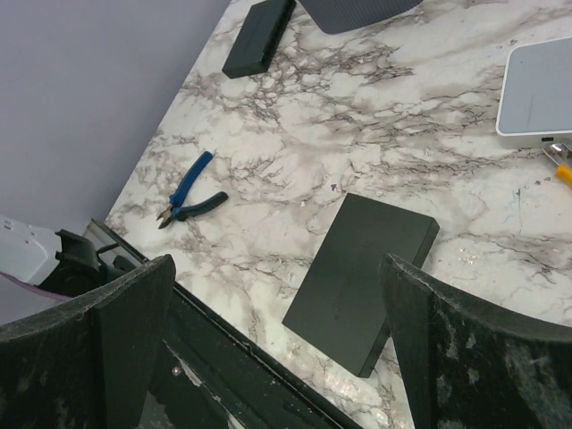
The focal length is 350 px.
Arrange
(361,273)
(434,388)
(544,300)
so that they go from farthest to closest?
(361,273) → (544,300) → (434,388)

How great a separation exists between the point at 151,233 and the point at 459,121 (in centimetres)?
51.4

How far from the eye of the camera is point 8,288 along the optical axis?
0.706 metres

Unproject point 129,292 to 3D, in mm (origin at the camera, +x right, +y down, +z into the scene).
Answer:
(-50, 24, 109)

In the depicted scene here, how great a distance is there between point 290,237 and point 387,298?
0.302m

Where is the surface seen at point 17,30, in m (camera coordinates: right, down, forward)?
(-0.477, -0.328, 0.610)

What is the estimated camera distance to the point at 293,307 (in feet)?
1.207

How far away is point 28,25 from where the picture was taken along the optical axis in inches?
24.30

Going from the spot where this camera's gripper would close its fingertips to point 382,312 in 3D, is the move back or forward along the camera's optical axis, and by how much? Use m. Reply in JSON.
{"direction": "forward", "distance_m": 0.165}

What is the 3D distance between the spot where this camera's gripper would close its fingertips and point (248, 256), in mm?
323

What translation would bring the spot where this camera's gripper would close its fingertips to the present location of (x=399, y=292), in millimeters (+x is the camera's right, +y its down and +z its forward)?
(45, 7, -27)

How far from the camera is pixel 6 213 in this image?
669 millimetres

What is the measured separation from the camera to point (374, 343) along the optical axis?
0.308m

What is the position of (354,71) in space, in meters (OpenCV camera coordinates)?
(0.092, -0.203, 0.487)

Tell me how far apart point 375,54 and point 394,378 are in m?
0.406

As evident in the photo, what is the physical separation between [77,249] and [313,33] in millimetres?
495

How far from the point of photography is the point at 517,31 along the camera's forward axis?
0.370 m

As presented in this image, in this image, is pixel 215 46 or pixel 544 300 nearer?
pixel 544 300

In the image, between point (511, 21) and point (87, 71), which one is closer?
point (511, 21)

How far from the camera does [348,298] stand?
0.338m

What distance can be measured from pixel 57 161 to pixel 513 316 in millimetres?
824

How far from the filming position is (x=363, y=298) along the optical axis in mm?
329

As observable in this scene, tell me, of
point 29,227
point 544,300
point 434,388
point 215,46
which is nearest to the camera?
point 434,388

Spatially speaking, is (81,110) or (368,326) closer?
(368,326)

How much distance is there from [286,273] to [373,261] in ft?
0.397

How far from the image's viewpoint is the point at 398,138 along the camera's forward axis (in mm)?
404

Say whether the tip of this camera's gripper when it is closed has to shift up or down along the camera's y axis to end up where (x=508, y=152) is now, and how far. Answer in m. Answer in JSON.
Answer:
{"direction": "up", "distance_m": 0.081}
